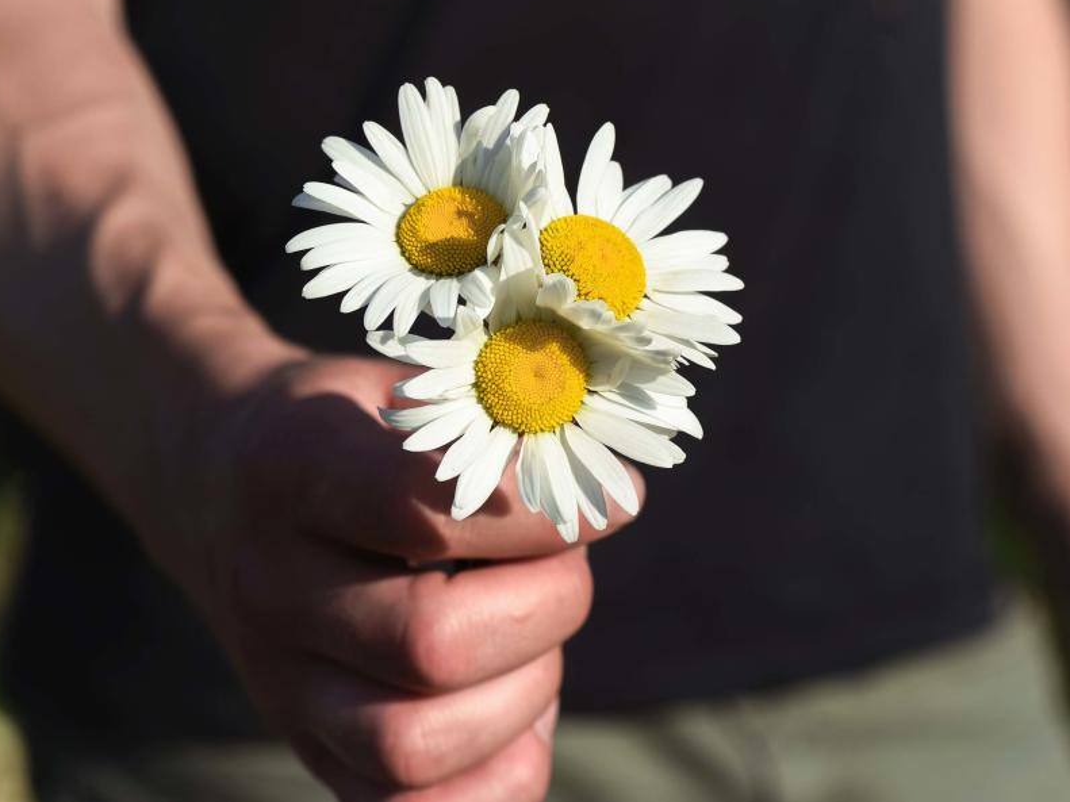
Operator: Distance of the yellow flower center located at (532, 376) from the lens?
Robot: Close to 40.2 cm.
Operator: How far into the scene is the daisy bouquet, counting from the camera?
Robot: Roughly 40.2 cm.
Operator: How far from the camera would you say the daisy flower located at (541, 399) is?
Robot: The daisy flower located at (541, 399) sits about 40.2 cm away.
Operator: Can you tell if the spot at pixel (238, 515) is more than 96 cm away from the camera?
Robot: no
